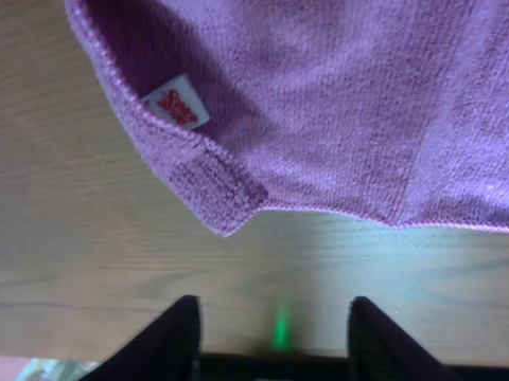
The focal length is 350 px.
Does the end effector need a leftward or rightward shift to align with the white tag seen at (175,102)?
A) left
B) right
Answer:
A
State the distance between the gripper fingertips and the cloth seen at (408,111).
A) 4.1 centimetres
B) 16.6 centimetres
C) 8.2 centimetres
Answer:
C
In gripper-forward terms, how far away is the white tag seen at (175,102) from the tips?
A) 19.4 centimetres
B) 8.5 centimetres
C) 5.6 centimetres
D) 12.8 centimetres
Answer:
C
